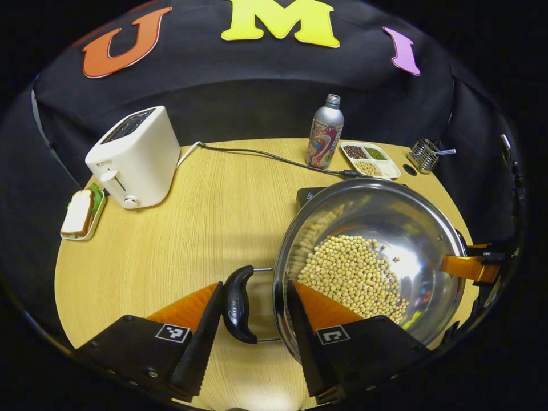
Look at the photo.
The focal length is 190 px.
Input: Range to point (178, 327)?
Output: 0.060 metres
Input: Tell me how far into the scene point (416, 225) sits, measured from the camera.
Output: 0.205 metres
Input: I need to know: is point (396, 108) nearer the camera than point (399, 253) is?
Output: No
Input: Find the distance between point (271, 97) and the camera.
Output: 0.450 metres
Input: From the camera, how far is point (194, 240)?
Output: 0.272 metres
Input: how far point (178, 327) from point (396, 108)
Output: 0.857 metres
Input: From the camera's point of view, is point (112, 252) more than 0.4 metres away?
Output: No
Input: Distance of point (194, 240) relative to point (271, 97)?
Output: 0.476 metres
